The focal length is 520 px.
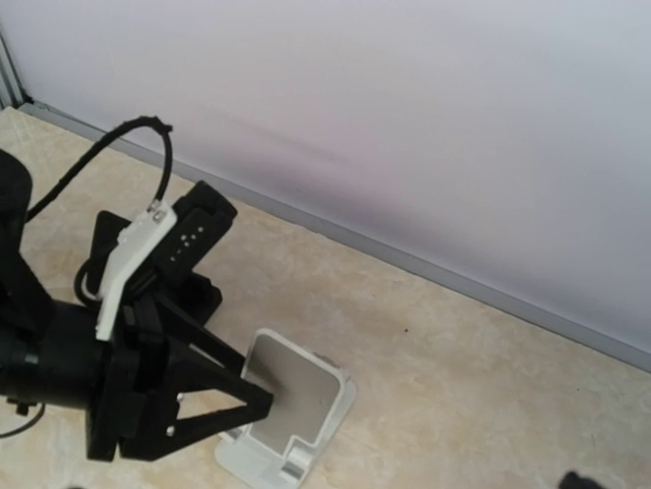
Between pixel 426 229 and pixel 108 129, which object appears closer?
pixel 426 229

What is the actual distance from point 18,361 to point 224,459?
0.608ft

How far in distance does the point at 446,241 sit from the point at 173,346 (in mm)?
318

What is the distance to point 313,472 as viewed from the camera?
36.2cm

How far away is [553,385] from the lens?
0.413m

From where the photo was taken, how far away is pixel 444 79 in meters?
0.384

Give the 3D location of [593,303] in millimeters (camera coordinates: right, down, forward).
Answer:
(257, 55, 452)

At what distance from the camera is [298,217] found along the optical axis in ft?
1.805

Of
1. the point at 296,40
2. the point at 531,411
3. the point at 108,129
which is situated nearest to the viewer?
the point at 531,411

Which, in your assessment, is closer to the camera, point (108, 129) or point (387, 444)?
point (387, 444)

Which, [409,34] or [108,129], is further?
[108,129]

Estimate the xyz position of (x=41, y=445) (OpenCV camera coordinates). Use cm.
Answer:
(-21.8, 15.6, 36.1)

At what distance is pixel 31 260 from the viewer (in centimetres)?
48.2

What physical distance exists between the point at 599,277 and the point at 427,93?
0.225m

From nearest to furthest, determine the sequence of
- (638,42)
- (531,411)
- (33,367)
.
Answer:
(33,367) < (638,42) < (531,411)

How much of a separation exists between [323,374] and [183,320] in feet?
0.301

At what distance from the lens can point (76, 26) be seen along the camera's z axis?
1.782 ft

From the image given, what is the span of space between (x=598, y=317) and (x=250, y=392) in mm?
354

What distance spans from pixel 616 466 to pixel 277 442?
272mm

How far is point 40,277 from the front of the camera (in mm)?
469

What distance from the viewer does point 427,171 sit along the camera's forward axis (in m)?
0.451

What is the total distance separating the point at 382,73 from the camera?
16.00 inches

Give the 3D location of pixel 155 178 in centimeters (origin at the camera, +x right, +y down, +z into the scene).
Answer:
(-18.5, -7.4, 56.5)
